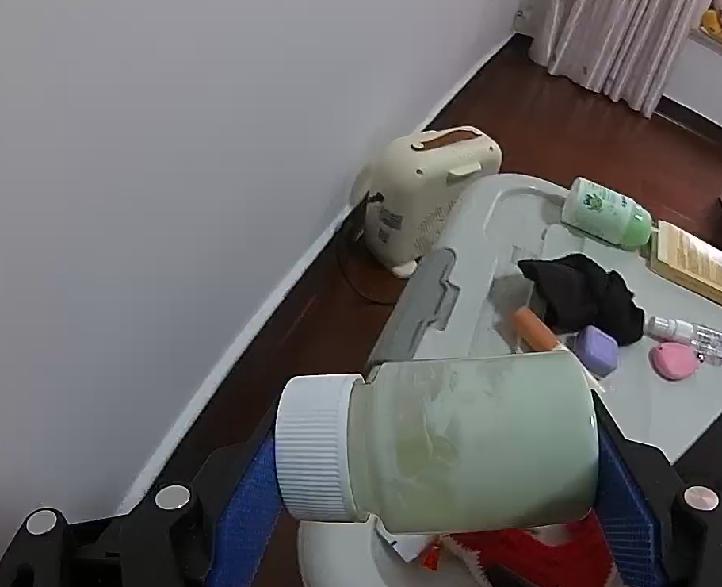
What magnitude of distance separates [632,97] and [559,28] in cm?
42.1

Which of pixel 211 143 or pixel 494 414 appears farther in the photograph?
pixel 211 143

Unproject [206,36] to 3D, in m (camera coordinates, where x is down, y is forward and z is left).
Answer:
(-0.187, 0.314, 0.122)

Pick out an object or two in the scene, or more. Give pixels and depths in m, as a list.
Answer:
- white cap (314, 446): 0.100 m
- cream heater (429, 200): 0.738 m
- pale green jar (468, 442): 0.094 m

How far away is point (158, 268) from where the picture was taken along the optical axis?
1.301ft

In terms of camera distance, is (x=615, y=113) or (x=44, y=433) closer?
(x=44, y=433)

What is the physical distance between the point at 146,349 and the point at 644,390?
0.422 m

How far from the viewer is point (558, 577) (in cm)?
20.3

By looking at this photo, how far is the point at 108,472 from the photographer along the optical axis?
0.412 metres

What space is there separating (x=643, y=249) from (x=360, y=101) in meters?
0.440

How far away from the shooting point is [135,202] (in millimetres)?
334

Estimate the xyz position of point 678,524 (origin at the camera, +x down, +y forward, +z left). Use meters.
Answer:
(0.040, 0.062, -0.051)

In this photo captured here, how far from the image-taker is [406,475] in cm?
9.6

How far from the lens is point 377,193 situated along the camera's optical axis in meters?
0.755

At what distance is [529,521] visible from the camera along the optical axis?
0.093 metres

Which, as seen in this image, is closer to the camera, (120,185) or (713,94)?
(120,185)

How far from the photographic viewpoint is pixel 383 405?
0.102 meters

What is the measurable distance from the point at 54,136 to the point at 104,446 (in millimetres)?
285
